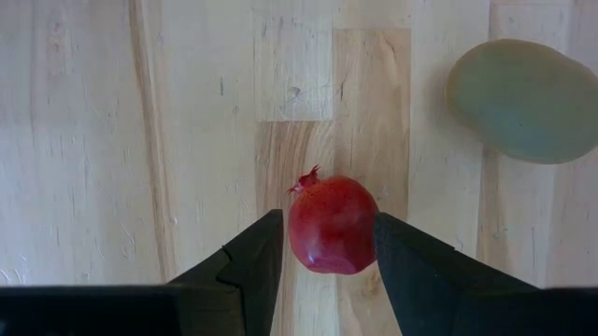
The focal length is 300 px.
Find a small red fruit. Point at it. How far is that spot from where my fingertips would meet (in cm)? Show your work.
Where the fingertips would meet: pixel (329, 223), depth ≈ 11.0 cm
Small red fruit: pixel (332, 224), depth ≈ 13.0 cm
Ahead = object depth − fingertip depth = 13.0 − 11.0 = 2.0 cm
Right of the fingertips ≈ 0.3 cm
Down from the fingertips ≈ 0.4 cm
Straight-line distance = √(ahead² + right² + down²) = √(2.0² + 0.3² + 0.4²) = 2.1 cm
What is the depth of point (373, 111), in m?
0.16
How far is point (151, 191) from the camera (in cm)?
16.2
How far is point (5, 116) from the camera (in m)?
0.15
